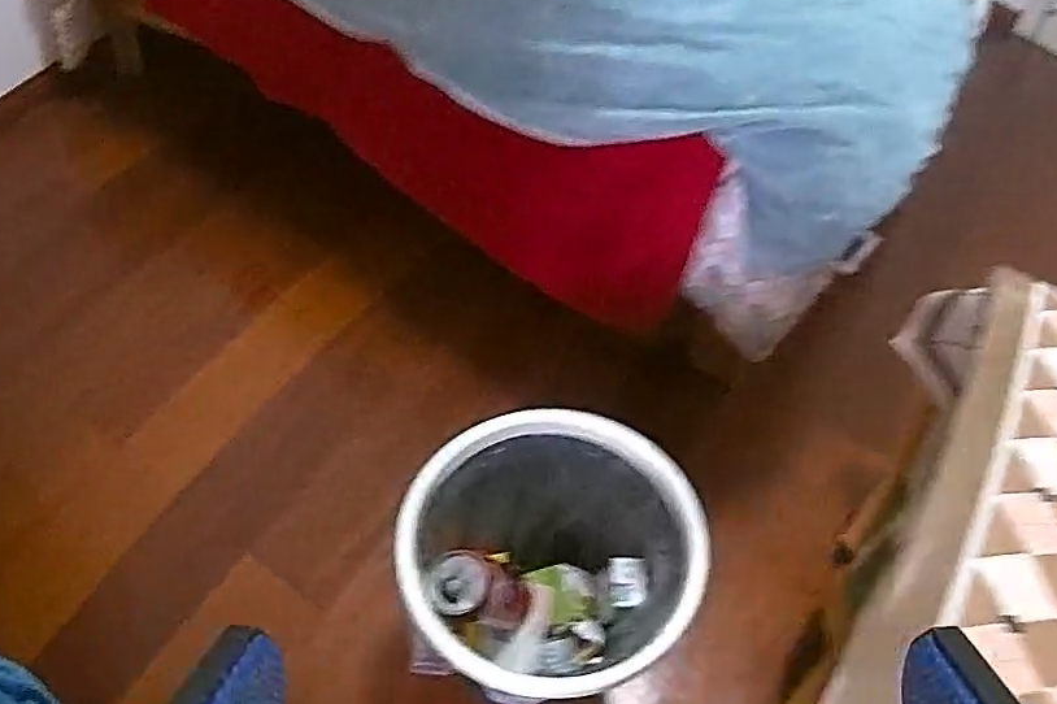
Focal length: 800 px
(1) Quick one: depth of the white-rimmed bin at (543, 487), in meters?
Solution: Approximately 0.743 metres.
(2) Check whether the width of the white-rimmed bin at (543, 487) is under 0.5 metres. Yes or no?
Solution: Yes.
